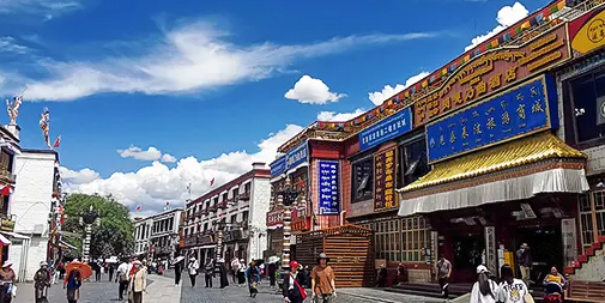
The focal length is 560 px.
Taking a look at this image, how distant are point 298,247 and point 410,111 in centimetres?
1121

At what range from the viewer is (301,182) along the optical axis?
36876 millimetres

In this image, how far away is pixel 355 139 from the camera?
3261cm

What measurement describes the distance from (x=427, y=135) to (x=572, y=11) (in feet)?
28.3

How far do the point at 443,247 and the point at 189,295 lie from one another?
38.4ft

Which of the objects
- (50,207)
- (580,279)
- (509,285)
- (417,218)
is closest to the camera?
(509,285)

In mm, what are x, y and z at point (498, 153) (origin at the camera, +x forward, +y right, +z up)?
(20247, 7089, -74)

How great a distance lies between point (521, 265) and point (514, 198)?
7.02 feet

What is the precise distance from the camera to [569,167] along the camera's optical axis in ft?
54.6

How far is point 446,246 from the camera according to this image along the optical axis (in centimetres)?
2461

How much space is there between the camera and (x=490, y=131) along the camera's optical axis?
2088 cm

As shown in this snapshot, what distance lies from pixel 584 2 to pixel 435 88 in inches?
329

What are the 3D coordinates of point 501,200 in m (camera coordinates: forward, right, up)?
(18.66, 6.59, -1.61)

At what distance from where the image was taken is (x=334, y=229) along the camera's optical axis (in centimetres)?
2923

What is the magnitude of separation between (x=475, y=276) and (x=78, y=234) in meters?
67.0

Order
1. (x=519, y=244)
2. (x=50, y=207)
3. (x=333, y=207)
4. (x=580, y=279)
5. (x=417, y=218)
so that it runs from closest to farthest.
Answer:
(x=580, y=279)
(x=519, y=244)
(x=417, y=218)
(x=333, y=207)
(x=50, y=207)

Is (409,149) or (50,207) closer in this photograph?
(409,149)

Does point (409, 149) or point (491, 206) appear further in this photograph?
point (409, 149)

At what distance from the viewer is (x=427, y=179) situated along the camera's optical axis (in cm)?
2370

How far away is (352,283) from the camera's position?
2900 cm

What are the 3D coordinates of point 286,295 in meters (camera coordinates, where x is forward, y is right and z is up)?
(12.66, -0.34, -3.18)

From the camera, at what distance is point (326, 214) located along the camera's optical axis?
111ft

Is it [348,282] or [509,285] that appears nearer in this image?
[509,285]
